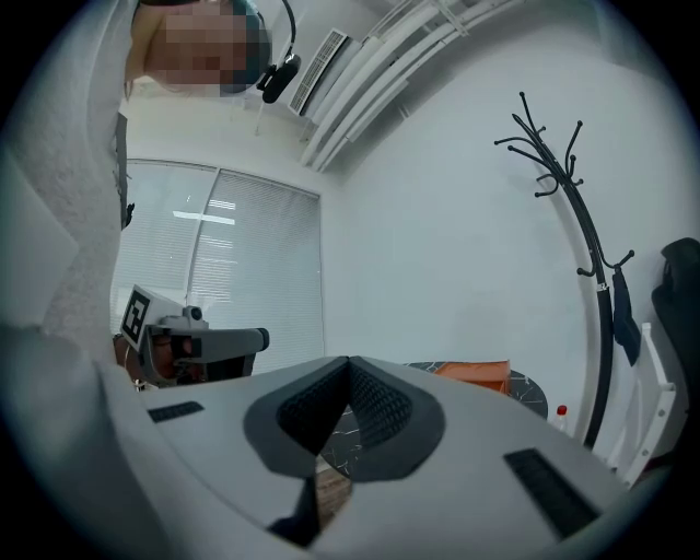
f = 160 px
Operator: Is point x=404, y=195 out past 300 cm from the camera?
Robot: nope
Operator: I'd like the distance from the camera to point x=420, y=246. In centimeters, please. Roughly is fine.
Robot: Close to 103 cm.
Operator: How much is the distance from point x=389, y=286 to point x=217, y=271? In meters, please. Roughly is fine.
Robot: Just about 1.31 m.
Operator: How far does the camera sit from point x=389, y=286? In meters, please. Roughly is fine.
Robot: It's roughly 1.22 m from the lens.
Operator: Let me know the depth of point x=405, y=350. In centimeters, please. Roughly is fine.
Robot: 104 cm from the camera.
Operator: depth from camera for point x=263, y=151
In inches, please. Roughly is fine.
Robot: Maybe 57 in.
